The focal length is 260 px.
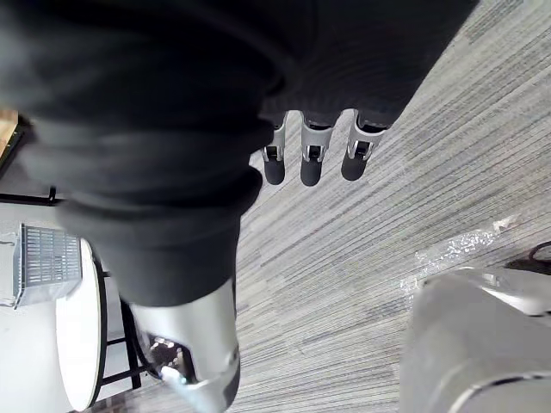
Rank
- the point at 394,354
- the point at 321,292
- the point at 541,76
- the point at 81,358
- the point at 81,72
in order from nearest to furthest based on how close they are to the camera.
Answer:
1. the point at 81,72
2. the point at 541,76
3. the point at 394,354
4. the point at 321,292
5. the point at 81,358

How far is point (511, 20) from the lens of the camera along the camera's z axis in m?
0.489

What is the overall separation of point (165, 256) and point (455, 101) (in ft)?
2.297

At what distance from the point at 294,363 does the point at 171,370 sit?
0.846 m

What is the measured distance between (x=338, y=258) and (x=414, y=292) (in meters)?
0.198

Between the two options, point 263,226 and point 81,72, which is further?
point 263,226

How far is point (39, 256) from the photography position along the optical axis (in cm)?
94.4

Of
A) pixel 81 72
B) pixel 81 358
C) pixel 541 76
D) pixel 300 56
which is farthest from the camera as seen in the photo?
pixel 81 358

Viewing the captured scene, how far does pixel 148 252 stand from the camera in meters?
0.064

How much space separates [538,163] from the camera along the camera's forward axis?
468mm

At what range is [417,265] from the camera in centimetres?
59.7

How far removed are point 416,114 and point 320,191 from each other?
0.988 feet

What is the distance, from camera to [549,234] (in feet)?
1.497

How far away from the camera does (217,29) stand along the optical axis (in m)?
0.048

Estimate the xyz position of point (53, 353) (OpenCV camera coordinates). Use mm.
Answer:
(-967, 616, 1157)

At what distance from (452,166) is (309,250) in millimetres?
415

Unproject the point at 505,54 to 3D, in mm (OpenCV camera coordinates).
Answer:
(466, -319, 498)

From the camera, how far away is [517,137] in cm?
48.8

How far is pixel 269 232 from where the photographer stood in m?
0.895

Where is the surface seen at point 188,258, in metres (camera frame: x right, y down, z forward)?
(-0.021, 0.011, 0.067)

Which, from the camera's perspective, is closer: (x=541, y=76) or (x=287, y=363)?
(x=541, y=76)

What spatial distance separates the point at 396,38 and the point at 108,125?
0.069 m

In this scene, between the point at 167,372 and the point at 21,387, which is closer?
the point at 167,372
